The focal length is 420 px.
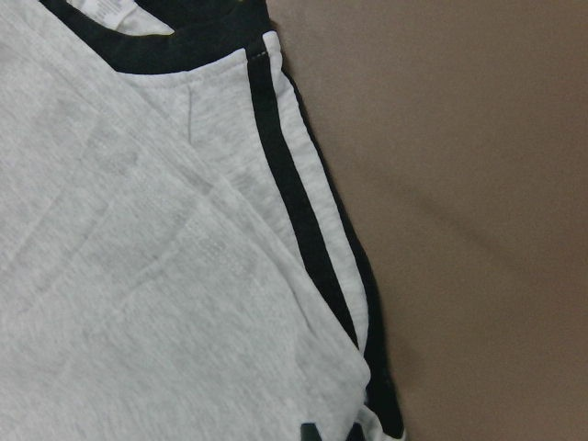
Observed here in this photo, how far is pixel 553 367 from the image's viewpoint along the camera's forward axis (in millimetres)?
166

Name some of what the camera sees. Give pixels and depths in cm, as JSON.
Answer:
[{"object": "striped shoulder", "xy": [303, 231], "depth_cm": 18.9}]

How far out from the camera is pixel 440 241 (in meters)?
0.180

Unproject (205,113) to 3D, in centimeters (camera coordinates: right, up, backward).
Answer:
(-4.4, 5.1, -20.7)

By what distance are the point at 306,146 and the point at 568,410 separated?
0.150 m

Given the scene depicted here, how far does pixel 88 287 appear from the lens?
0.210 m

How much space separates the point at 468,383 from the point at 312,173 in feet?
0.358

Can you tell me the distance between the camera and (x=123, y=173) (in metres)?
0.212

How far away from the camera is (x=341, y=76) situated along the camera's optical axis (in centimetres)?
19.6

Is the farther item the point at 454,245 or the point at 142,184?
the point at 142,184

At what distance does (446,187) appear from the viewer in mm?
181

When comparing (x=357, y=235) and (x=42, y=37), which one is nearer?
(x=357, y=235)

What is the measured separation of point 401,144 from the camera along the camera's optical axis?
0.187 m

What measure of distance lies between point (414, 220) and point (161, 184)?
12.0cm

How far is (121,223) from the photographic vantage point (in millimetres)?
209

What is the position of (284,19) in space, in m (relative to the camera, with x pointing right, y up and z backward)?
(-0.005, 0.096, -0.205)

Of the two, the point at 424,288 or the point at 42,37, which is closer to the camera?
the point at 424,288

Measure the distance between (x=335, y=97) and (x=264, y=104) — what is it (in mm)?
34
